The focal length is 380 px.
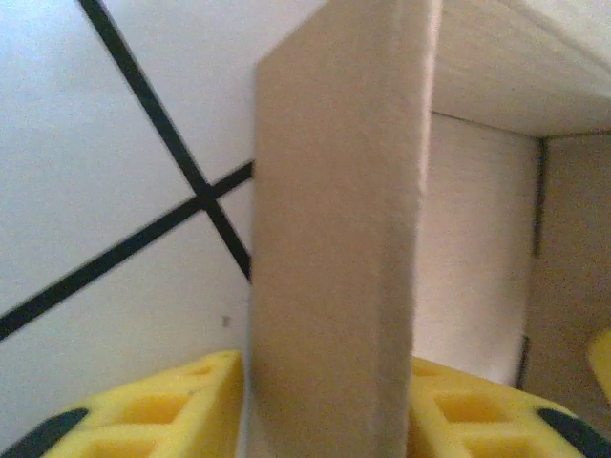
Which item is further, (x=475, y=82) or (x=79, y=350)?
(x=475, y=82)

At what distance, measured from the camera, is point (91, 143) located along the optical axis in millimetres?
72

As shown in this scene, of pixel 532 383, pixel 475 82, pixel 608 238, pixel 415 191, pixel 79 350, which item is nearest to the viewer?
pixel 415 191

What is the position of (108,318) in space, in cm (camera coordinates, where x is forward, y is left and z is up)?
(7.8, 4.0, -1.8)

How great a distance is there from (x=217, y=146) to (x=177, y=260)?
1.08 inches

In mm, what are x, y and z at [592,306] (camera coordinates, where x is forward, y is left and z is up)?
(162, -125, -33)

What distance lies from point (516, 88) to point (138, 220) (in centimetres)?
10.2

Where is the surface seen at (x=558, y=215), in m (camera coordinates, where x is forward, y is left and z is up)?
(0.170, -0.116, 0.007)

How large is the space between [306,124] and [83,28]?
0.05 m

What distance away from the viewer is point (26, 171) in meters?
0.07

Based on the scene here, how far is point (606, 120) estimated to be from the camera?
13.7 centimetres

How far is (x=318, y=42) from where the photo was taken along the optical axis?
0.212ft

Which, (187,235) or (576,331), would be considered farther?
(576,331)

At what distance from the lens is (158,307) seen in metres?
0.08

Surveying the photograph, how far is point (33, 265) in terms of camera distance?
2.73 inches

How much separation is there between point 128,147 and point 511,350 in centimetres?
18.6

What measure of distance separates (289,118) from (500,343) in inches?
6.09

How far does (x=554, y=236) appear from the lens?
0.17 m

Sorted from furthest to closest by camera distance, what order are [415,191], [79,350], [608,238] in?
[608,238] → [79,350] → [415,191]

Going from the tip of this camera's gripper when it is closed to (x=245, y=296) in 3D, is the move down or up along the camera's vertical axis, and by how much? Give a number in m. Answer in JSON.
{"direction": "up", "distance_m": 0.018}

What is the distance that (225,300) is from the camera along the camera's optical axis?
92 millimetres

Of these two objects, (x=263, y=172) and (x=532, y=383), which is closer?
(x=263, y=172)

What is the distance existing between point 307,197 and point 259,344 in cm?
4.2

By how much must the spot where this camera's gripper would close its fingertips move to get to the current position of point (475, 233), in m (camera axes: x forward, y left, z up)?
(0.056, -0.067, 0.033)

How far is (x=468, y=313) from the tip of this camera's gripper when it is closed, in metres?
0.09

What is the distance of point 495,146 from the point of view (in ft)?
0.49

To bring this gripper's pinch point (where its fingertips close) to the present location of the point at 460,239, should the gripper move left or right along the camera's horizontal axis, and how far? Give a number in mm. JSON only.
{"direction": "right", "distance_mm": 59}
